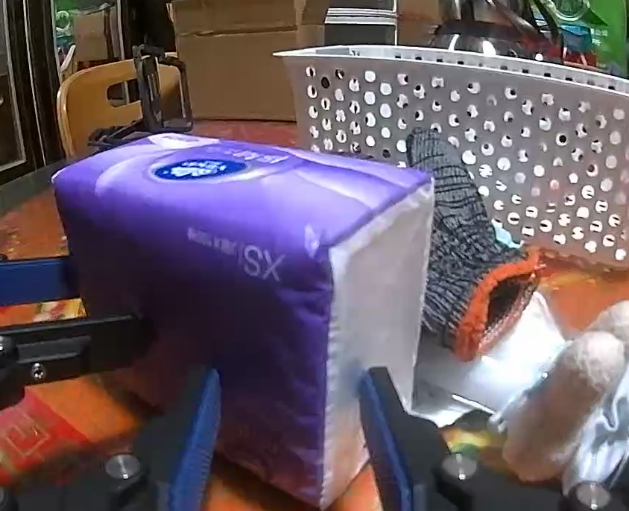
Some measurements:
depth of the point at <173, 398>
15.0 centimeters.
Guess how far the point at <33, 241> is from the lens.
33.0 centimeters.
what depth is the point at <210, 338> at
12.0 centimeters.
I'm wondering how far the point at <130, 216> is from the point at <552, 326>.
17.7 centimeters.
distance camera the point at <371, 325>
11.4 centimeters.
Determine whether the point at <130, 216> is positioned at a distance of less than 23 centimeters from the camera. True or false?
True.
